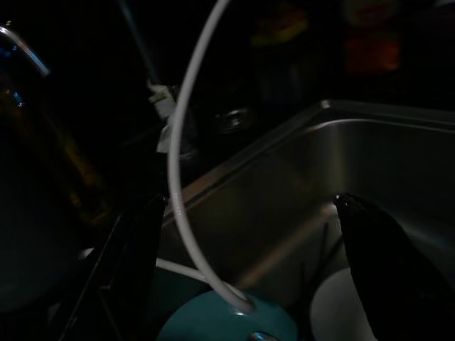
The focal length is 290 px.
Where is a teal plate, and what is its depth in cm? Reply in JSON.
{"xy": [227, 323], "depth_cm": 41.2}
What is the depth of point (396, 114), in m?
0.415
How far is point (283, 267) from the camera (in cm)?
47.3
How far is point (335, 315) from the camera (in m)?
0.370
